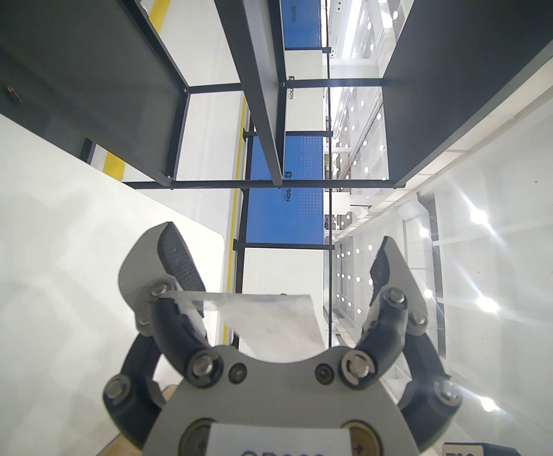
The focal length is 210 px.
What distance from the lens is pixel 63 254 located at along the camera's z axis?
0.553 feet

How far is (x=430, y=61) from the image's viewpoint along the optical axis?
38.2cm

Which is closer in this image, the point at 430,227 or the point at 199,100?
the point at 199,100

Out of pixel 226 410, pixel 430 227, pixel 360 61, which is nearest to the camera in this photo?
pixel 226 410

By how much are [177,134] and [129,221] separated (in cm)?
51.2

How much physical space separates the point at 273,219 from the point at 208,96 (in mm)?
1409

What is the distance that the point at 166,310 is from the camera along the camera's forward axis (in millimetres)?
73

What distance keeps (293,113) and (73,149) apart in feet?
8.19

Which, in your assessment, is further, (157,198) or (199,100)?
(199,100)

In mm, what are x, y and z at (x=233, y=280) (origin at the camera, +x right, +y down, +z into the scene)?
(-576, 622, 2425)

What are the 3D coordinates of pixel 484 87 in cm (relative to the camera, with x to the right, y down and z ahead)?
(28.4, -19.9, 26.1)

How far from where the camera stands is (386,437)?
5.1 cm

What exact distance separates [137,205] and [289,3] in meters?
3.93

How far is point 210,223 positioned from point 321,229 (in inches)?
50.36

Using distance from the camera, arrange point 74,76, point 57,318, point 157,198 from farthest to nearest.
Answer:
point 157,198
point 74,76
point 57,318

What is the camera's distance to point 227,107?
2.03 metres

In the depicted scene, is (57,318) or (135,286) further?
(57,318)

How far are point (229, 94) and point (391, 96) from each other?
1.97m

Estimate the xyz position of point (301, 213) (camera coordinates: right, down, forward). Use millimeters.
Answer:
(235, -173, 2521)

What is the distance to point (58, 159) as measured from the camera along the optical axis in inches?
6.38

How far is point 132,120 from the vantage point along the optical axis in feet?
1.56

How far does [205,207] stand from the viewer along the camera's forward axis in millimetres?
1713

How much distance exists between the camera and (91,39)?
348 millimetres
